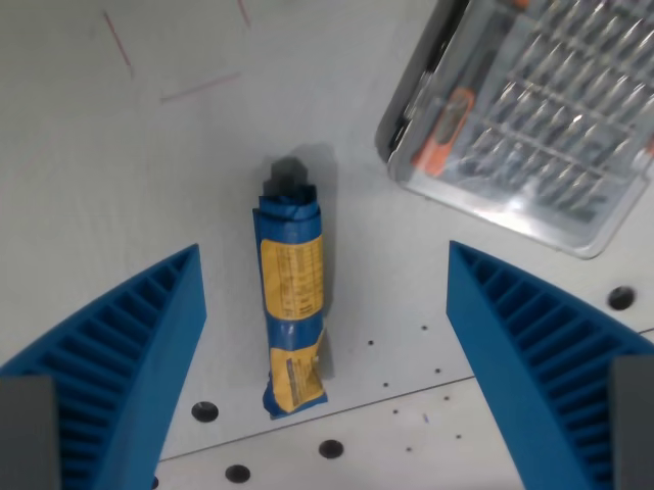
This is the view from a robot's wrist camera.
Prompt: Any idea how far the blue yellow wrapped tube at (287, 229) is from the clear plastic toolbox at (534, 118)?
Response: About 13.9 cm

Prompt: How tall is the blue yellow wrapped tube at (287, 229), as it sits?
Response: About 3.4 cm

